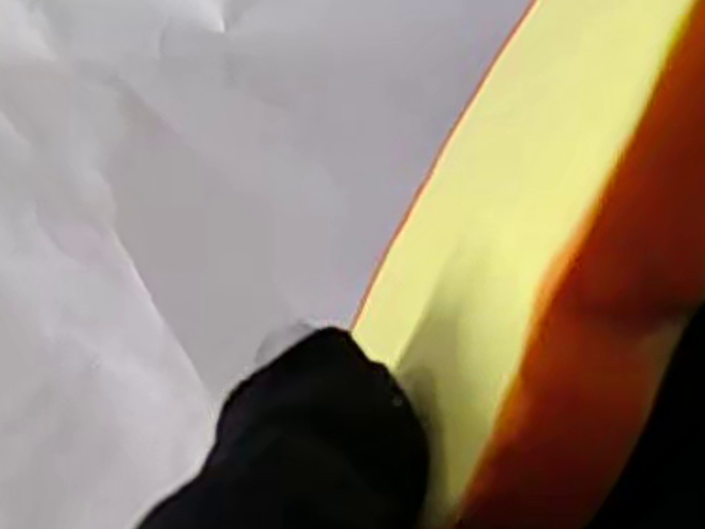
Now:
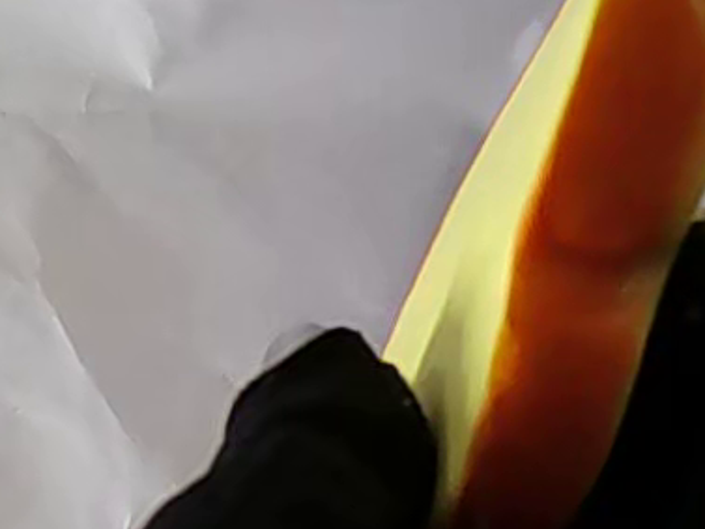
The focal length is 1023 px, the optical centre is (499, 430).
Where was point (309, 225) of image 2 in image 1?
[385, 163]
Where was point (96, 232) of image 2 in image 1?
[171, 178]
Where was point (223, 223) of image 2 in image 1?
[297, 164]
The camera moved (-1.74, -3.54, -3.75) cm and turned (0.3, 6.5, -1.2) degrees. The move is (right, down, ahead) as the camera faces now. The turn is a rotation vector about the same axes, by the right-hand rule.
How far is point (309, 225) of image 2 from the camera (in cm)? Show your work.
In image 1: (385, 163)
Lens distortion: small
Corrected for the turn = (385, 163) rotated by (-0.3, -6.5, 1.2) degrees = (271, 160)
Parallax in y = 160 − 225 = -65 px
Pixels from centre = 160 − 430 = -270 px
Depth = (focal length × move down − pixels from centre × move ahead) ÷ parallax = (1023 × (-3.54) − (-270) × (-3.75)) ÷ (-65) = (-3621.42 − 1012.5) ÷ (-65) = -4633.92 ÷ (-65) = 71.3 cm
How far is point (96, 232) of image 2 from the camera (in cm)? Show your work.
In image 1: (171, 178)
Lens distortion: small
Corrected for the turn = (171, 178) rotated by (-0.3, -6.5, 1.2) degrees = (44, 164)
Parallax in y = 164 − 232 = -68 px
Pixels from centre = 164 − 430 = -266 px
Depth = (focal length × move down − pixels from centre × move ahead) ÷ parallax = (1023 × (-3.54) − (-266) × (-3.75)) ÷ (-68) = (-3621.42 − 997.5) ÷ (-68) = -4618.92 ÷ (-68) = 67.9 cm
